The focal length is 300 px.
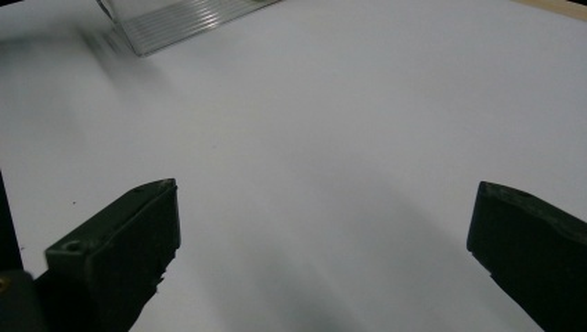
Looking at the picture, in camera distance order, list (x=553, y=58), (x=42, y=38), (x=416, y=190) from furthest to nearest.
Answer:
(x=42, y=38) → (x=553, y=58) → (x=416, y=190)

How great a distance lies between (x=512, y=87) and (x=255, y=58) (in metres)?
0.228

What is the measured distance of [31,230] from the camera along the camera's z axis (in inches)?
7.49

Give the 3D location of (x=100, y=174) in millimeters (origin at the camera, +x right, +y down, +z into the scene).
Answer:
(-139, 7, 215)

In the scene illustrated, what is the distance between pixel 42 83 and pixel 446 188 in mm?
370

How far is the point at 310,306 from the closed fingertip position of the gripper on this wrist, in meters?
0.076

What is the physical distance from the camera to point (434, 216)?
17.8 centimetres

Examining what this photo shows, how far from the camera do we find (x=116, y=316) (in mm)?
62

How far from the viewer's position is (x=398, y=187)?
0.193 m

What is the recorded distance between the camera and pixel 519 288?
75 mm

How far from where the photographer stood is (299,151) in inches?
8.53

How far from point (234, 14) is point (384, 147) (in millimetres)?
258

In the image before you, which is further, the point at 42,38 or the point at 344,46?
the point at 42,38

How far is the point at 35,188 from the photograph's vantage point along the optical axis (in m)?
0.211

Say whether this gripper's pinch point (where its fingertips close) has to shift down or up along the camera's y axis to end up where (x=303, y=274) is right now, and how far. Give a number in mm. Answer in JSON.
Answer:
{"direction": "down", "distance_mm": 52}

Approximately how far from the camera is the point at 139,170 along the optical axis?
0.705ft

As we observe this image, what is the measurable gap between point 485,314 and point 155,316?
164 millimetres

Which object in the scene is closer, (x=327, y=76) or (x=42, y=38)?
(x=327, y=76)

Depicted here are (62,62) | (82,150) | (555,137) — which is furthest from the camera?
(62,62)

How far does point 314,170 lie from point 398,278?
0.084 meters

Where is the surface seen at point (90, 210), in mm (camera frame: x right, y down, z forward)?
(-133, 30, 196)

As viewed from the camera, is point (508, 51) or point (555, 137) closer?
point (555, 137)

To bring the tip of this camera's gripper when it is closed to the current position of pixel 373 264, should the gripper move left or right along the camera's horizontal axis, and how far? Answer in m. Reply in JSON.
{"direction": "right", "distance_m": 0.034}

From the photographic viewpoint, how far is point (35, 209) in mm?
200

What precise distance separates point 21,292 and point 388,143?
205mm

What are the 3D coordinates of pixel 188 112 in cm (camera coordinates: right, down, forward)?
(-8.7, -4.4, 25.1)

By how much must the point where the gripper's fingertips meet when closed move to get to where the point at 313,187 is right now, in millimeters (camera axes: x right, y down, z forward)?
(4, 8, 84)
